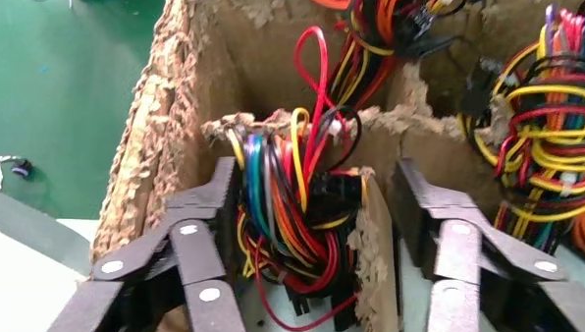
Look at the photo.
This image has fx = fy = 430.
The distance separating the cardboard box at pixel x=165, y=117 and pixel x=23, y=97 is roughly 174 cm.
In the real scene, pixel x=123, y=204 and pixel x=7, y=157 are separated by 159 cm, point to point.
Pixel x=123, y=204 lies at roughly 16 cm from the camera.
Pixel x=78, y=165 lies at a distance from pixel x=559, y=19 of about 148 cm.
The estimated depth of the cardboard box at pixel x=165, y=117 from the camera is 18 cm.
